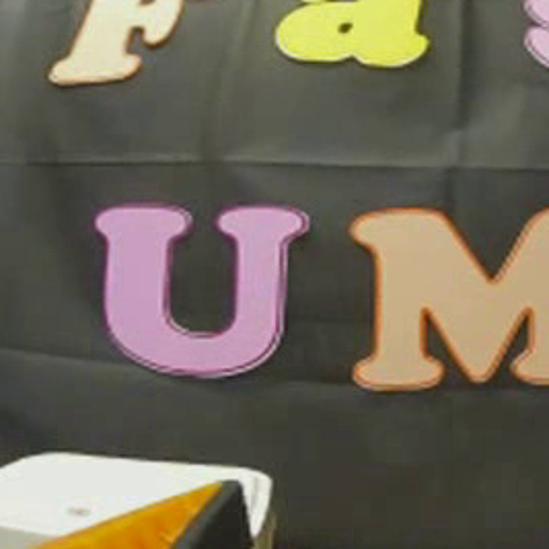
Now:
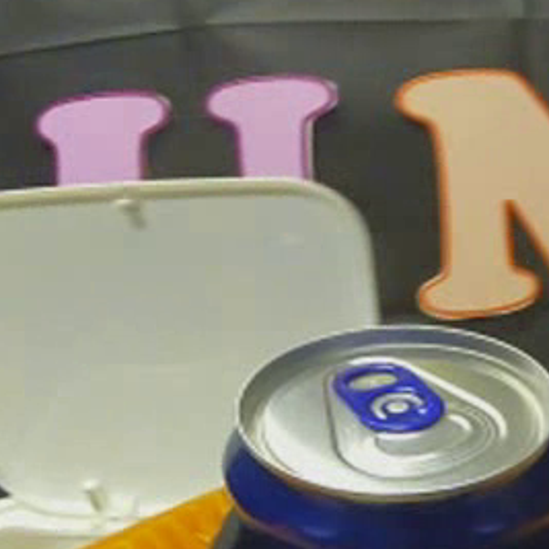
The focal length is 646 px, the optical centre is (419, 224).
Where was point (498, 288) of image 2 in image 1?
[413, 371]
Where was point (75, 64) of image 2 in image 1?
[124, 177]
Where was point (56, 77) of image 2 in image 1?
[110, 185]
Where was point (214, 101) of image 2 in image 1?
[222, 220]
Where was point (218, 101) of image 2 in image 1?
[225, 220]
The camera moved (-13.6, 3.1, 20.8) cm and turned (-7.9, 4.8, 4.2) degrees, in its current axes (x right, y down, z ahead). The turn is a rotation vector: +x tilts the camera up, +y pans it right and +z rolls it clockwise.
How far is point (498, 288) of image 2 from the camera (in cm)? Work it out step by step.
In image 1: (413, 371)
Lens distortion: too large to triangulate
Depth ~ 60.6 cm
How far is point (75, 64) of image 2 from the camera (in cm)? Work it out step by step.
In image 1: (124, 177)
Lens distortion: too large to triangulate
Depth ~ 58.7 cm
